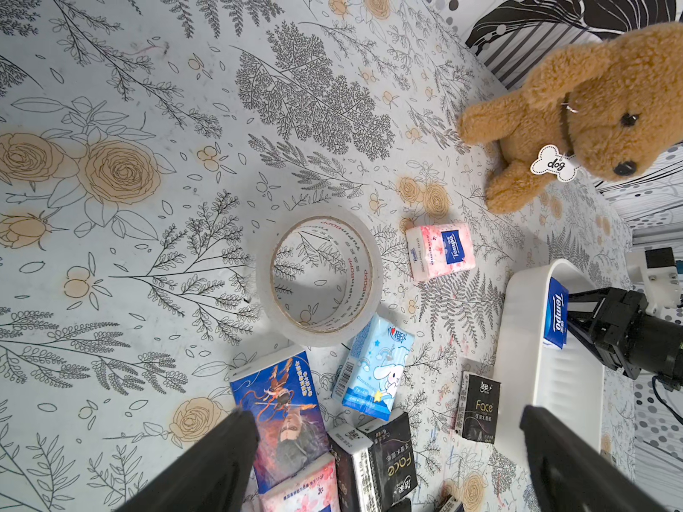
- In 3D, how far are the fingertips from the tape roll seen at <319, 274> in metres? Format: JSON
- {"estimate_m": 0.173}
